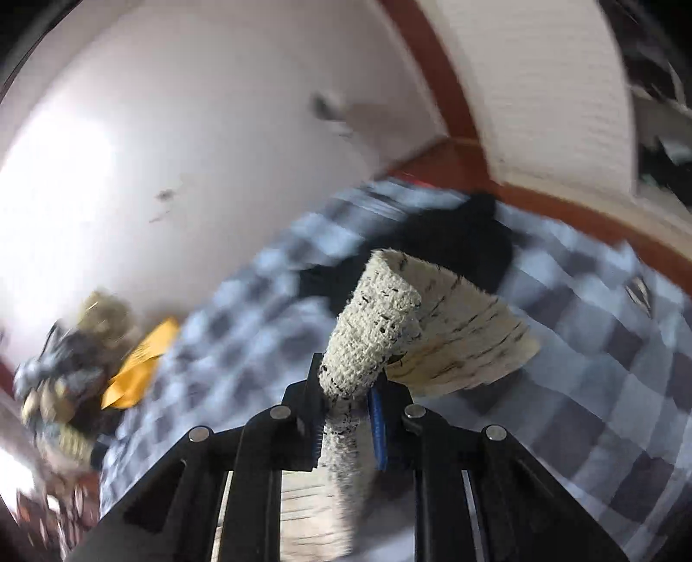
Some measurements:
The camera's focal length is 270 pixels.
**So which is further, the point at (x=387, y=236) or the point at (x=565, y=336)?**
point at (x=387, y=236)

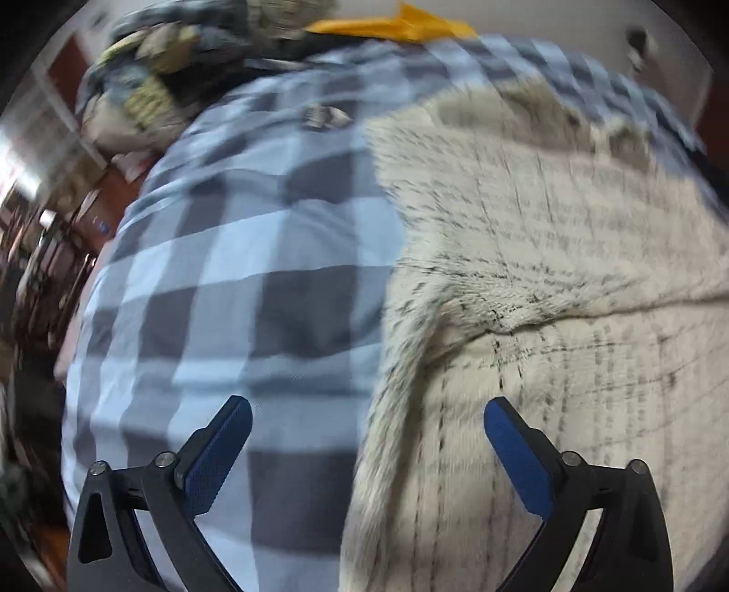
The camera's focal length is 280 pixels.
**So which is further, the point at (x=314, y=499) or the point at (x=326, y=145)?**
point at (x=326, y=145)

